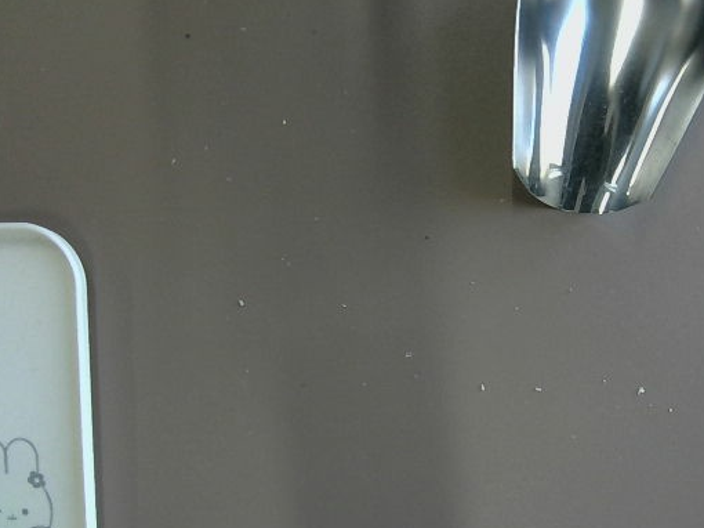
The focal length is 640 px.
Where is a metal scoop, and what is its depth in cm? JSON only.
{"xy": [619, 49], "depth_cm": 29.2}
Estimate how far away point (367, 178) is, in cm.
33.5
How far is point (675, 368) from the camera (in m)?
0.324
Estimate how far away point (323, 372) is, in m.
0.344
